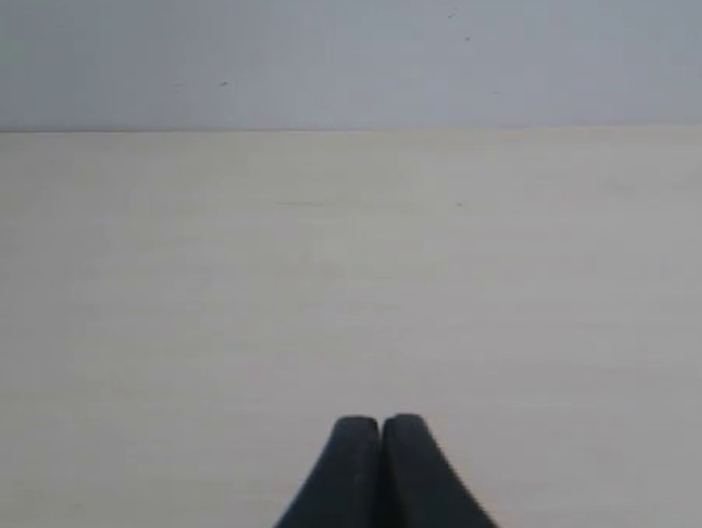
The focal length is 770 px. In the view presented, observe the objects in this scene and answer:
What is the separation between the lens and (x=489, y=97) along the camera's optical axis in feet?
2.110

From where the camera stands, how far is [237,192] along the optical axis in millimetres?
569

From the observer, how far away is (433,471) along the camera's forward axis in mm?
97

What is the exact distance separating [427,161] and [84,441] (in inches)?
13.78

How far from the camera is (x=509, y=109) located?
2.129 feet

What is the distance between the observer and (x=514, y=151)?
62.2 centimetres

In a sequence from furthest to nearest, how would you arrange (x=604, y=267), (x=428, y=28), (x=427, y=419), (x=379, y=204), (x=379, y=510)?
(x=428, y=28) → (x=379, y=204) → (x=604, y=267) → (x=427, y=419) → (x=379, y=510)

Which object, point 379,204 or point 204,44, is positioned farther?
point 204,44

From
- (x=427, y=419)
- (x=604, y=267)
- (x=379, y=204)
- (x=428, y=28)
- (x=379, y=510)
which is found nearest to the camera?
(x=379, y=510)

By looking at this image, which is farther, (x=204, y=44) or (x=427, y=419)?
(x=204, y=44)

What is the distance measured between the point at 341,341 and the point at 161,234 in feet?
0.553

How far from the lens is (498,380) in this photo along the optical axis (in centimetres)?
39.2

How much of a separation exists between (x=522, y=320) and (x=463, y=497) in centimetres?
35.3

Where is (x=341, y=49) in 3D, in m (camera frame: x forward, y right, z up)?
(0.623, -0.007, 0.174)

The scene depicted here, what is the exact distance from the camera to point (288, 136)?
2.145 feet

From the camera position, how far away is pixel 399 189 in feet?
1.872

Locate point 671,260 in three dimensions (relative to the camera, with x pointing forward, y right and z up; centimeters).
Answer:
(48.3, 20.3, 0.2)

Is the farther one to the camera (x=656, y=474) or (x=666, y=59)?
(x=666, y=59)

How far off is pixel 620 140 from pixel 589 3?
4.52 inches

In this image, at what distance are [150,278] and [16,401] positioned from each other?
4.50 inches

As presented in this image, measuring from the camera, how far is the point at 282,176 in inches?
23.22

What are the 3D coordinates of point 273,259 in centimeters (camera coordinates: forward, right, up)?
(49.1, -5.0, 0.3)

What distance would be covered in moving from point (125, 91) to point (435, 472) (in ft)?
1.993
